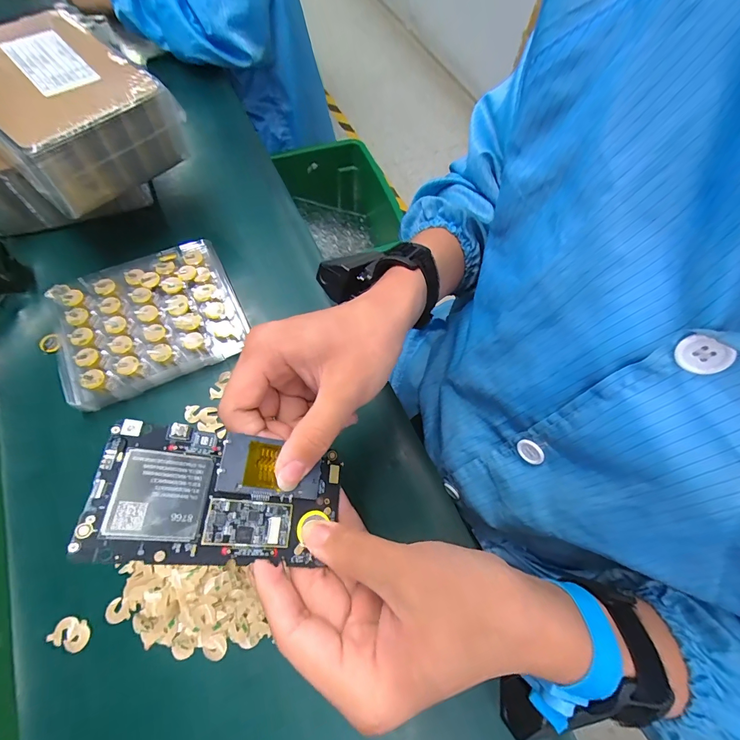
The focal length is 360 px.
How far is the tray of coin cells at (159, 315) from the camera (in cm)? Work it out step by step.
Edges: (58, 371), (243, 311)
True size ≈ 20.3 cm
Apparent size = √((243 - 58)² + (371 - 311)²) = 194 px
Depth = focal length · true size / apparent size = 360 · 20.3 / 194 = 37.7 cm
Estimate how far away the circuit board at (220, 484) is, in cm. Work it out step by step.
Edges: (90, 489), (337, 507)
True size ≈ 13.3 cm
Apparent size = √((337 - 90)² + (507 - 489)²) = 248 px
Depth = focal length · true size / apparent size = 360 · 13.3 / 248 = 19.3 cm
